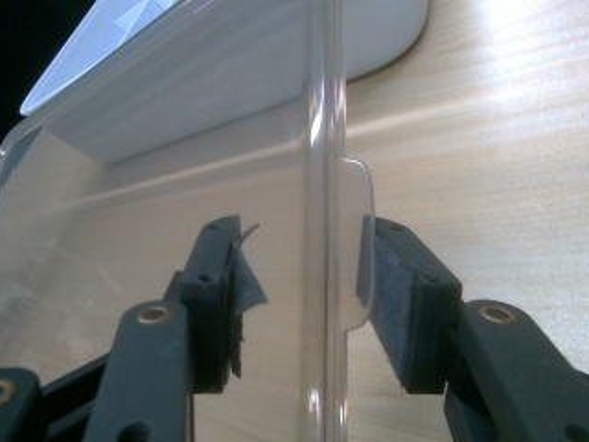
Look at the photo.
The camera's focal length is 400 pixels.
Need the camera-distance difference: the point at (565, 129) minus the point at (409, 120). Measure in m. About -0.04 metres.
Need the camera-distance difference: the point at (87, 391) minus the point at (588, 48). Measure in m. About -0.10 metres.
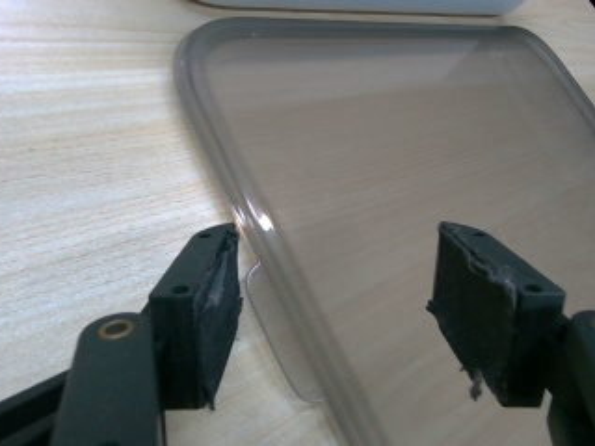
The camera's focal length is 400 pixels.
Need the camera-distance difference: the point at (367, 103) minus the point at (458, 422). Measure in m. About 0.06 metres.
